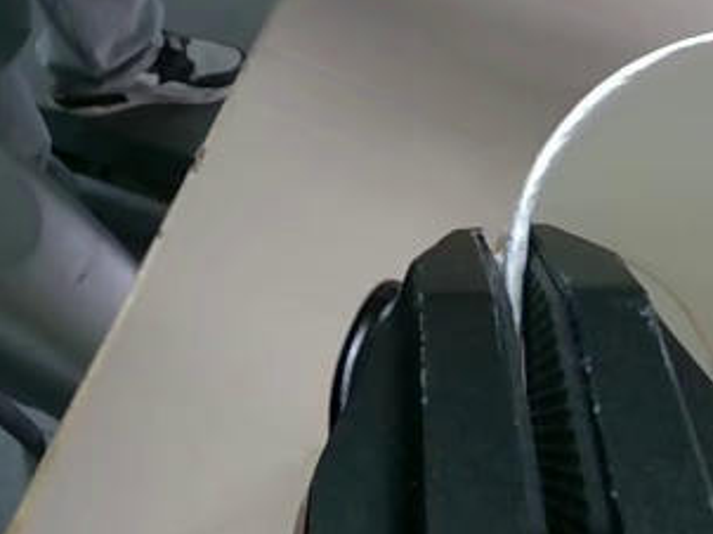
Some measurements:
### Between the surface at (610, 270) and the surface at (241, 294), which is nearer the lens? Answer in a sentence.
Of the surface at (241, 294) and the surface at (610, 270), the shallower in depth is the surface at (610, 270).

### Find the depth of the surface at (17, 24). Give it in inches. Answer in a sentence.
The depth of the surface at (17, 24) is 35 in.

### Quick one: depth of the surface at (622, 296)? Give it in inches. Answer in a sentence.
The camera is separated from the surface at (622, 296) by 3 in.

